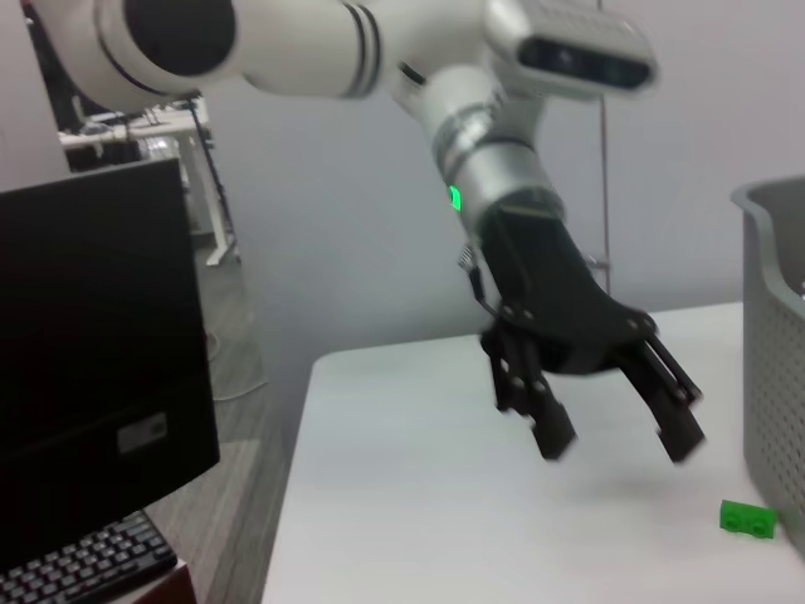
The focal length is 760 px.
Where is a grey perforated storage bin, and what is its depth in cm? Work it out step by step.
Pixel: (770, 464)
Edge pixels: (768, 183), (768, 503)
Apparent span = 503 − 183 = 320 px
True span ≈ 20.7 cm
Depth = focal length × true span / apparent span = 760 × 20.7 / 320 = 49.2 cm
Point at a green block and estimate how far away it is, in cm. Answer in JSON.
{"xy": [747, 519], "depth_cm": 47.2}
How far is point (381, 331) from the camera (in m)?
0.85
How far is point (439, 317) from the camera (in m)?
0.84
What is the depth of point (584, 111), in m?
0.72
